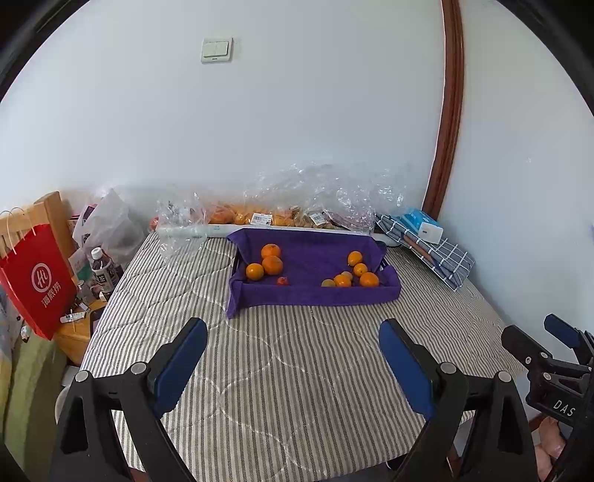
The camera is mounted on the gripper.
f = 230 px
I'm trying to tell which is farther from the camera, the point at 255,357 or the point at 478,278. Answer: point at 478,278
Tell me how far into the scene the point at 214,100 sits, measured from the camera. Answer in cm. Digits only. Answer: 50.3
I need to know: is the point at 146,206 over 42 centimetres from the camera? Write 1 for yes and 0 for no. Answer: 1
